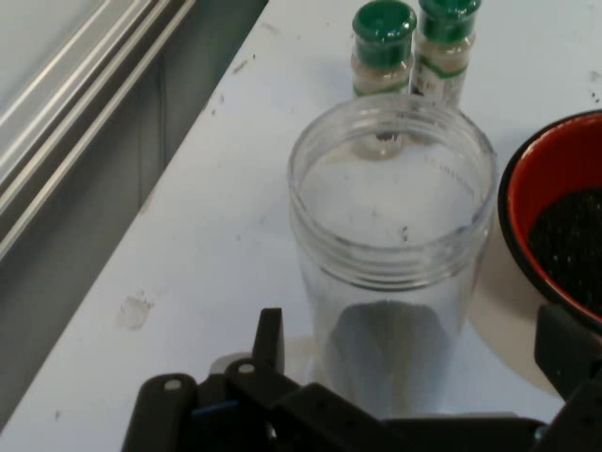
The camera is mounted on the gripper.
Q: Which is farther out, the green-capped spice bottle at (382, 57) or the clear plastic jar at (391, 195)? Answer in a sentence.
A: Of the green-capped spice bottle at (382, 57) and the clear plastic jar at (391, 195), the one farther from the camera is the green-capped spice bottle.
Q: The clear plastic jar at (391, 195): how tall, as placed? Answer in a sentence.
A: The clear plastic jar at (391, 195) stands 7.1 in high.
